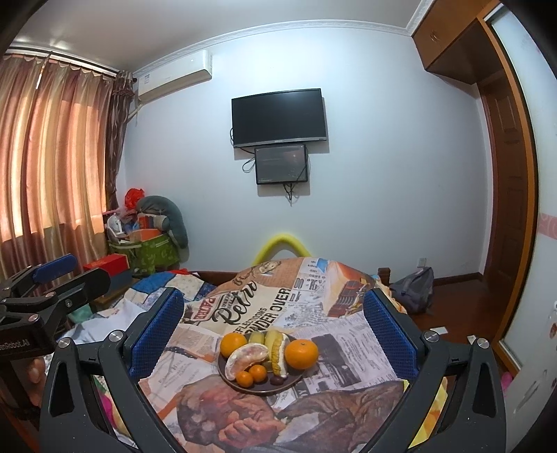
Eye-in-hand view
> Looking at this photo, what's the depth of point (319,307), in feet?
Maybe 2.1 ft.
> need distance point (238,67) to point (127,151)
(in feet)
Approximately 4.8 ft.
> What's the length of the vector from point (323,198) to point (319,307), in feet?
My estimate is 3.8 ft.
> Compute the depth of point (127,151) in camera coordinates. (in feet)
Somewhere near 6.2 ft.
